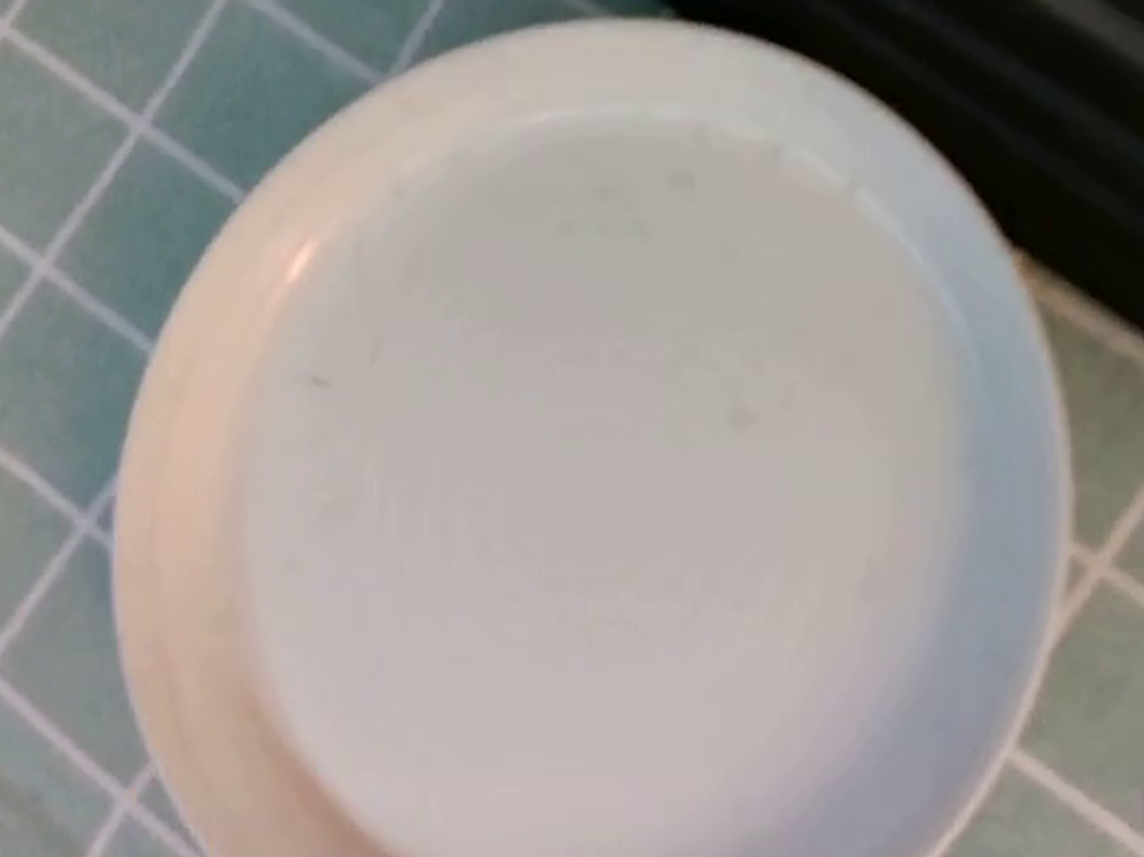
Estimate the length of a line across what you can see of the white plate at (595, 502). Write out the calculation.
Real size ≈ 20.7 cm
Opposite edges: (127, 444), (1064, 444)
Size in the image = 1064 − 127 = 937 px
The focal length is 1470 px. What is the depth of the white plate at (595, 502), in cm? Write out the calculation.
Depth = focal length × real size / size in the image = 1470 × 20.7 / 937 = 32.5 cm
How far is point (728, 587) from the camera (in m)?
0.32
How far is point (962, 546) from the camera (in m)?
0.31
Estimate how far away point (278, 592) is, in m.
0.34
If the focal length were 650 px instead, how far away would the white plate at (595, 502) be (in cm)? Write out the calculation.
Depth = focal length × real size / size in the image = 650 × 20.7 / 937 = 14.4 cm
